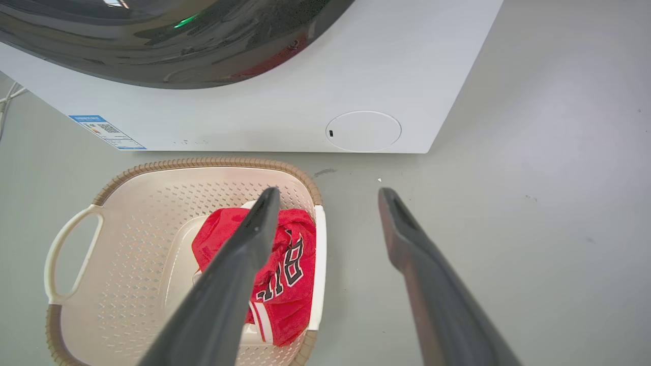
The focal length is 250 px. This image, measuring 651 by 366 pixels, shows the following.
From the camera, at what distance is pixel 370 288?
0.373 meters

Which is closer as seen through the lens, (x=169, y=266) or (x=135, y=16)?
(x=135, y=16)

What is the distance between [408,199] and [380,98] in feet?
0.604

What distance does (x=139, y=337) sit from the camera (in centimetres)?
33.1

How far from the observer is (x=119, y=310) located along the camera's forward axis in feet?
1.081

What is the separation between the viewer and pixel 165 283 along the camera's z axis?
407 mm

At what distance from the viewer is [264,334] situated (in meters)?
0.327

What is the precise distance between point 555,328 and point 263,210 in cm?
44.7

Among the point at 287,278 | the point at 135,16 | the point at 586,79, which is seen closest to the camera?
the point at 135,16

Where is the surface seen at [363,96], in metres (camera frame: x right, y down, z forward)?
(0.052, -0.109, 0.324)

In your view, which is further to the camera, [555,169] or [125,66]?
[555,169]

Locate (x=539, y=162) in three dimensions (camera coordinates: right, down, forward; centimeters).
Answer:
(37.6, -3.2, 42.7)

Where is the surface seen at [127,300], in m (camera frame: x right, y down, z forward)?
(-0.275, 0.168, 0.345)

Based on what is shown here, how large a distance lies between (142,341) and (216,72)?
358mm

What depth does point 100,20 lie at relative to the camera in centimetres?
22.8

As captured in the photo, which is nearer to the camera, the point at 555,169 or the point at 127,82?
the point at 127,82

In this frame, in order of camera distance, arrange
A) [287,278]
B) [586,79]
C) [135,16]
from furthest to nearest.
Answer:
[586,79] → [287,278] → [135,16]

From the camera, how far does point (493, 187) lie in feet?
1.372

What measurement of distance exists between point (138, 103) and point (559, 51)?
0.827m

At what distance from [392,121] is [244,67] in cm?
21.6

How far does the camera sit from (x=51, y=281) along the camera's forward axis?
0.261 metres

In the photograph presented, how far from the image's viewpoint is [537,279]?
0.352 meters

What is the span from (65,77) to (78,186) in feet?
1.062
